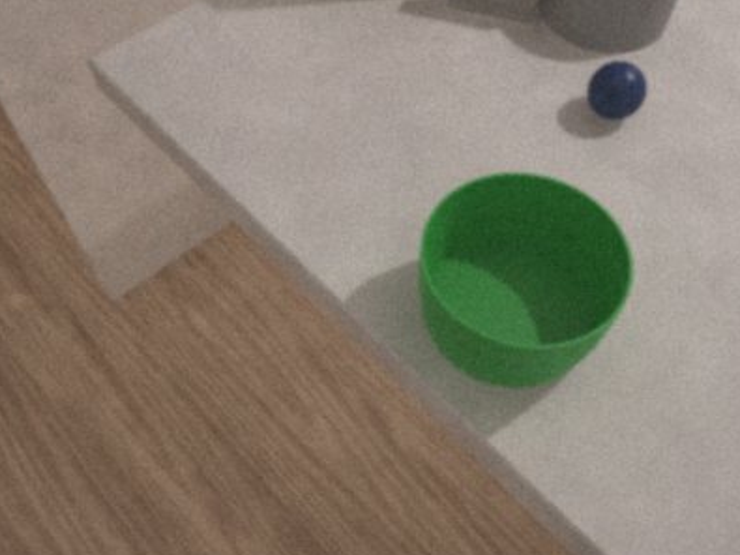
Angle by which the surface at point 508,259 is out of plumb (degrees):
90°
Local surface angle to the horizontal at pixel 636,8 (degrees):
90°
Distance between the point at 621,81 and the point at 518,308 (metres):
0.170 m
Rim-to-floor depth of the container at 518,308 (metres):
0.051 m
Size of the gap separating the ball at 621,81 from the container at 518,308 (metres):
0.106 m
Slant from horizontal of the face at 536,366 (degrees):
87°
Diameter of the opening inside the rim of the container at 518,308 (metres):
0.103 m
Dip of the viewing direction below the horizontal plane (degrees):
58°
